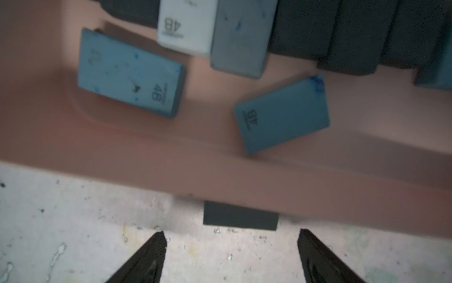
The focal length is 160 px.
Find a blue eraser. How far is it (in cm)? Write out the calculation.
Location: (130, 73)
Endpoints: (119, 100), (137, 47)
Size in pixels = √((137 − 119)² + (100 − 47)²) = 56 px
Actual size ≈ 2.5 cm
Distance = focal length × actual size ÷ size in pixels = 160 × 2.5 ÷ 56 = 7.1 cm
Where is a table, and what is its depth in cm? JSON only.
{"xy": [73, 232], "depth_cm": 10.5}
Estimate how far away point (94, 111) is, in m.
0.09
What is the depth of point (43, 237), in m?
0.10
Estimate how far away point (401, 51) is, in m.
0.07
